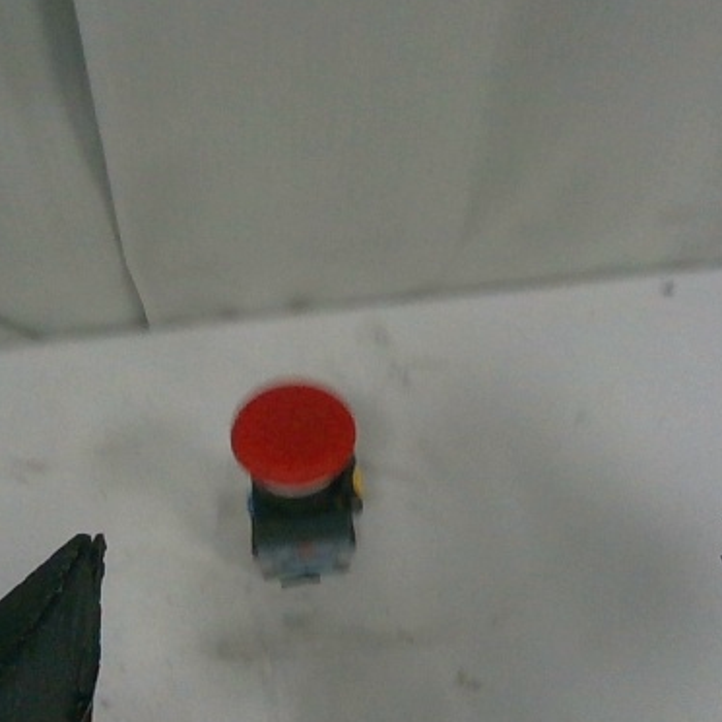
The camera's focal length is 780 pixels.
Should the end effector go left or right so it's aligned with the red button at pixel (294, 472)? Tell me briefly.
Left, I think.
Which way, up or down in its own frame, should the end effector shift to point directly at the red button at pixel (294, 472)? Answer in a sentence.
Go down.
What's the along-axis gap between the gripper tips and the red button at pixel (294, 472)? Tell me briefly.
Close to 106 mm.
